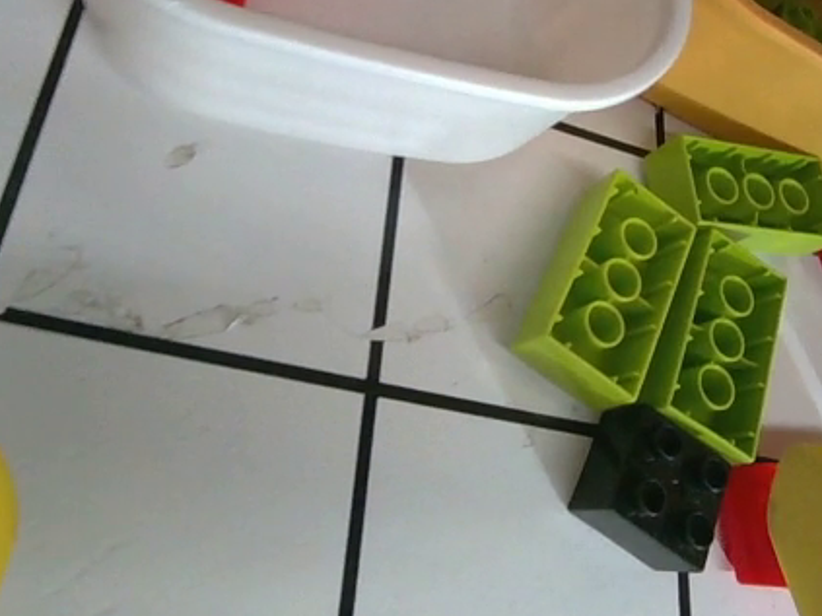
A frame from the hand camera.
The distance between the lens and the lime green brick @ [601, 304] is 214 mm.
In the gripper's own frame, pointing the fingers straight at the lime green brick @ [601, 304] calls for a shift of 60 mm right and 48 mm down.
